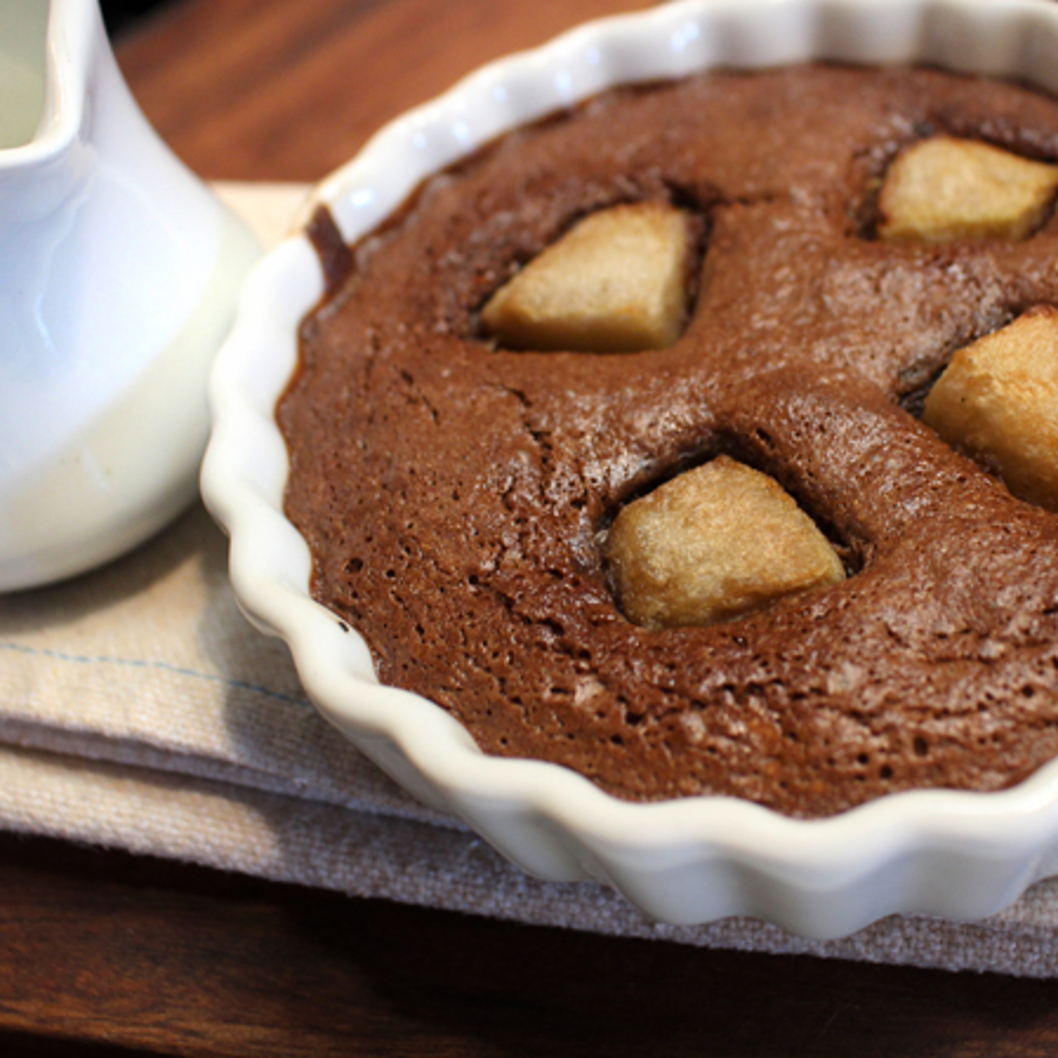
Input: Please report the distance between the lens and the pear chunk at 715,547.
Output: 17.3 centimetres.
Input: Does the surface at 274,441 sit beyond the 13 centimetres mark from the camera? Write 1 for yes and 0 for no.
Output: 1
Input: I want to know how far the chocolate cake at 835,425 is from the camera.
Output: 18.1 centimetres.
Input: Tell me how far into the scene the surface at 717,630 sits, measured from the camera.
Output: 17.1 centimetres.
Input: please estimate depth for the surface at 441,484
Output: 18.8 centimetres.
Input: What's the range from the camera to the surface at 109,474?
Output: 19.2 centimetres.
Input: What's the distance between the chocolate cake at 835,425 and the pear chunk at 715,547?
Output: 2.0 centimetres.
